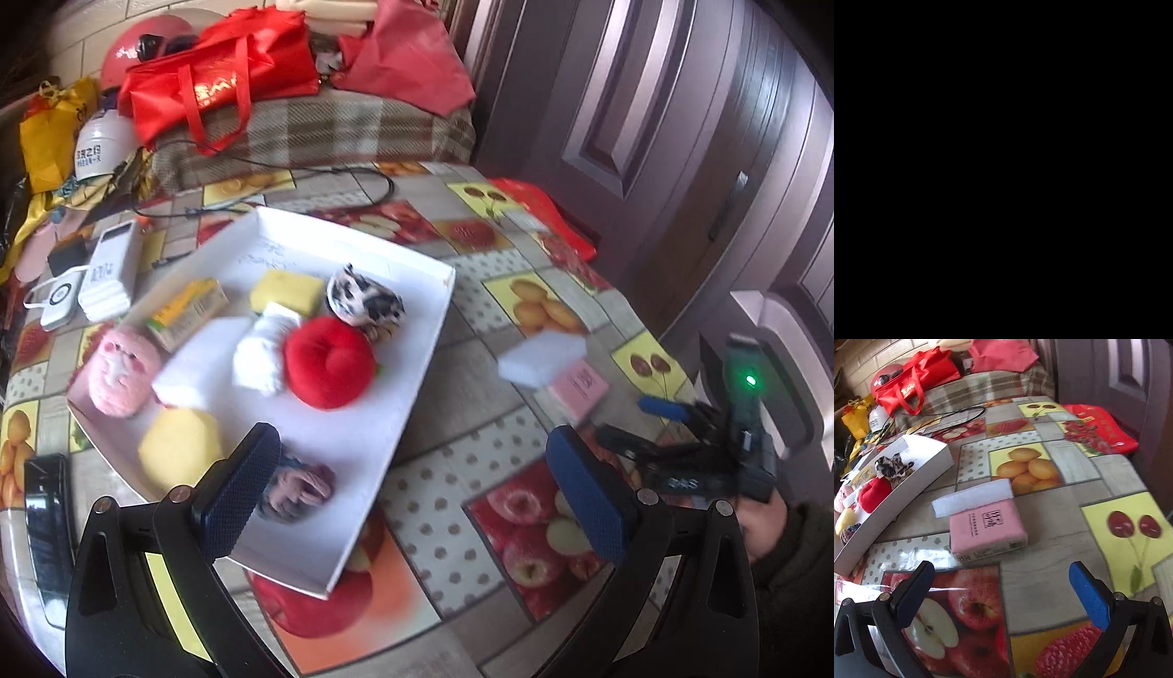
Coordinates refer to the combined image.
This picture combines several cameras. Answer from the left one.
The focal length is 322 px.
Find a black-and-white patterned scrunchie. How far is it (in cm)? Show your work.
Pixel: (365, 303)
Endpoints: (349, 325), (376, 281)
Span in the image = sqrt((376 - 349)^2 + (325 - 281)^2) = 52 px
True span ≈ 3.8 cm
Distance from the camera = focal length * true span / span in the image = 322 * 3.8 / 52 = 23.5 cm
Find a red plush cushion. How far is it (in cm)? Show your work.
Pixel: (329, 363)
Endpoints: (297, 328), (359, 397)
Span in the image = sqrt((359 - 297)^2 + (397 - 328)^2) = 93 px
True span ≈ 6.5 cm
Distance from the camera = focal length * true span / span in the image = 322 * 6.5 / 93 = 22.5 cm
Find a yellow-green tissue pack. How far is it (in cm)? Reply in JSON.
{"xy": [190, 313], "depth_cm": 21.9}
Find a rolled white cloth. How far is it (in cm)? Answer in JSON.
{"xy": [261, 355], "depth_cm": 20.0}
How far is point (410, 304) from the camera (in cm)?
32.6
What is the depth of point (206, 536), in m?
0.055
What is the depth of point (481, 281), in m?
0.383
